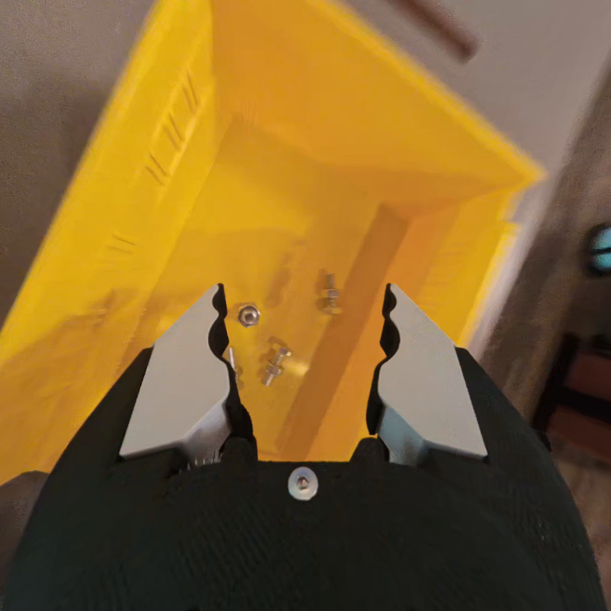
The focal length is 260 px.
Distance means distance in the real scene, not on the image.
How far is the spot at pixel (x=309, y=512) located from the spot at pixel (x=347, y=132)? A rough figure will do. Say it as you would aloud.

twenty-one centimetres

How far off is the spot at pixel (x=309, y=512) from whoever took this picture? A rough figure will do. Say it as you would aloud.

five centimetres

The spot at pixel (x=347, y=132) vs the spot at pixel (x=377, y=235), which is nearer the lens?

the spot at pixel (x=347, y=132)

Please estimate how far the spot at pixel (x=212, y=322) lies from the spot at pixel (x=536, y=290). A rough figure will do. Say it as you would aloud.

one hundred forty-eight centimetres

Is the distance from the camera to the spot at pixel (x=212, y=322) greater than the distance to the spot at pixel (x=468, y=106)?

no

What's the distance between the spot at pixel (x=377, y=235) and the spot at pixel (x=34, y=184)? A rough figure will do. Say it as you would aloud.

twenty-seven centimetres

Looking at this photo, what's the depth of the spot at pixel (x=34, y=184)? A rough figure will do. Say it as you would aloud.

nineteen centimetres

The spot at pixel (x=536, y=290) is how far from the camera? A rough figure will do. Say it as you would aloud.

one hundred fourteen centimetres

